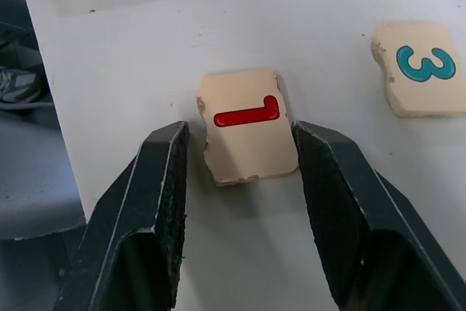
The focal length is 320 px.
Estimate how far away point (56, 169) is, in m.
0.270
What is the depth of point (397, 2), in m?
0.123
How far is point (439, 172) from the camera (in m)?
0.099
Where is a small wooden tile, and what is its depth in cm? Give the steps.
Position in the image: (251, 145)
Endpoints: (207, 132), (287, 119)
Size in the image = sqrt((287 - 207)**2 + (132 - 119)**2) = 81 px
Actual size ~ 2.6 cm
Depth = focal length * actual size / size in the image = 320 * 2.6 / 81 = 10.3 cm
